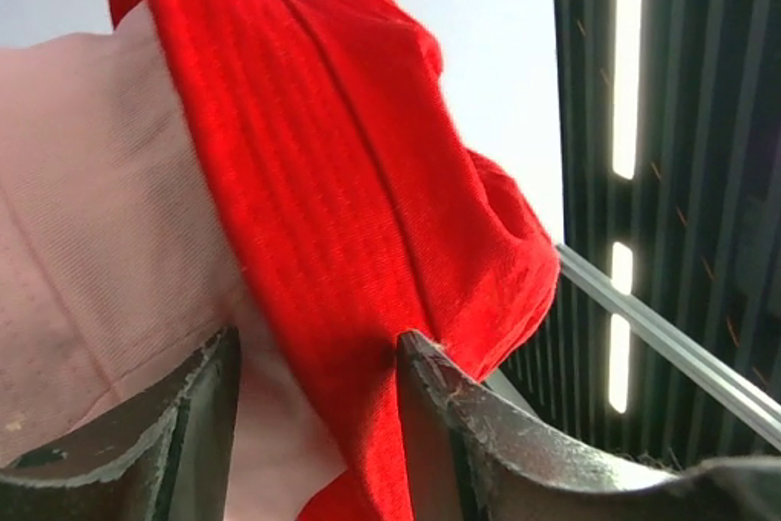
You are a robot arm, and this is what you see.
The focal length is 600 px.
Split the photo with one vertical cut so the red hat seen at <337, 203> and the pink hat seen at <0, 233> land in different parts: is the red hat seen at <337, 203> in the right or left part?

right

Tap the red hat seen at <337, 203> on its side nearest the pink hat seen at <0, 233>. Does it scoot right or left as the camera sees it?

right

